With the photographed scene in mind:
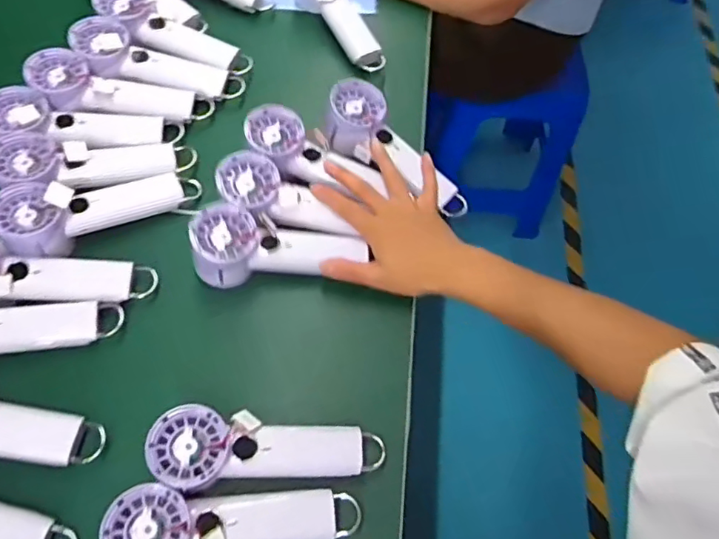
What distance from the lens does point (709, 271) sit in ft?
5.48

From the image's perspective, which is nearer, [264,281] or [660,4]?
[264,281]

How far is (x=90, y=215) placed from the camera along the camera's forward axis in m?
0.56

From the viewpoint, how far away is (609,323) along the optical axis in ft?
1.57

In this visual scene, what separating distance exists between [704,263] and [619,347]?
4.811ft

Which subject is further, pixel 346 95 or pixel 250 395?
pixel 346 95

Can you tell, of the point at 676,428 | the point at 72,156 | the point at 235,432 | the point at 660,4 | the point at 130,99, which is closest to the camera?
the point at 676,428

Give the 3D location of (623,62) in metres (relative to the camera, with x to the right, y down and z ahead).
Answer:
(0.929, -0.727, 1.938)

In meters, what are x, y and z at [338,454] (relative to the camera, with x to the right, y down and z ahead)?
(-0.019, 0.161, 0.477)

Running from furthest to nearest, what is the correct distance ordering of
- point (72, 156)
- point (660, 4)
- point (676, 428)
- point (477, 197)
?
point (660, 4)
point (477, 197)
point (72, 156)
point (676, 428)

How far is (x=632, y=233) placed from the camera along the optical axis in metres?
1.93

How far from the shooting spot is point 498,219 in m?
1.38

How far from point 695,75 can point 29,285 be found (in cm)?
195.3

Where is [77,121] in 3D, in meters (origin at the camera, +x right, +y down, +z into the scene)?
(-0.309, -0.163, 0.604)

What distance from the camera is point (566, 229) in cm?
146.6

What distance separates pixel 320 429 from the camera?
18.97 inches

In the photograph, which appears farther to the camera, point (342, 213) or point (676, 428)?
point (342, 213)

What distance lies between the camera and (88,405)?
19.84 inches

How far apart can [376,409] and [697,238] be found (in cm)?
150.8

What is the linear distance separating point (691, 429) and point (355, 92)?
457 millimetres

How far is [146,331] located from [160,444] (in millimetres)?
135

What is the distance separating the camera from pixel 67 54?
62.0cm

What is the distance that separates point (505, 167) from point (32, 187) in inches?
43.44
